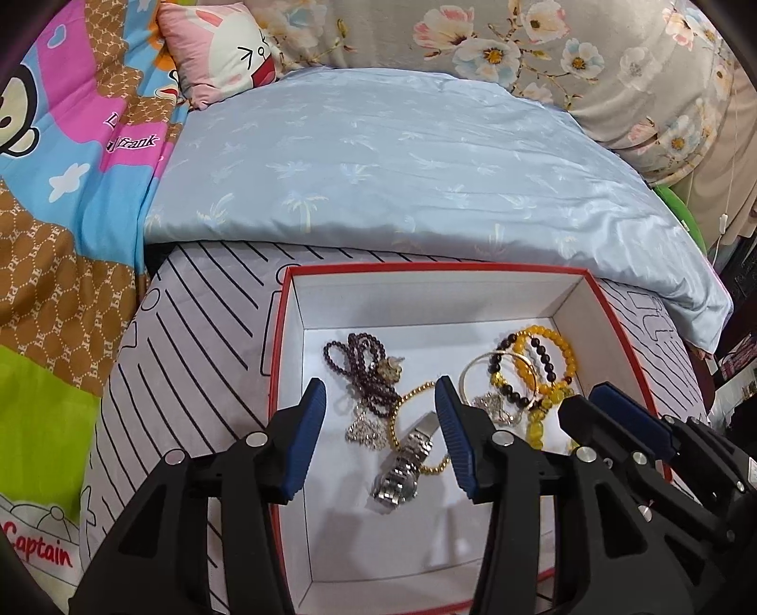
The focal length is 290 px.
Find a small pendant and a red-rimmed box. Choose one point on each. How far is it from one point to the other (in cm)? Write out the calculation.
Small pendant: pixel (366, 432), depth ≈ 17.0 cm
Red-rimmed box: pixel (330, 556), depth ≈ 12.0 cm
Difference across the image ≈ 6.8 cm
Depth difference = 17.0 - 12.0 = 5.0 cm
Distance = √(difference across the image² + depth difference²) = √(6.8² + 5.0²) = 8.4 cm
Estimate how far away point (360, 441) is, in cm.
16.6
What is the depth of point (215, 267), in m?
0.240
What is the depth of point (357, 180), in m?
0.279
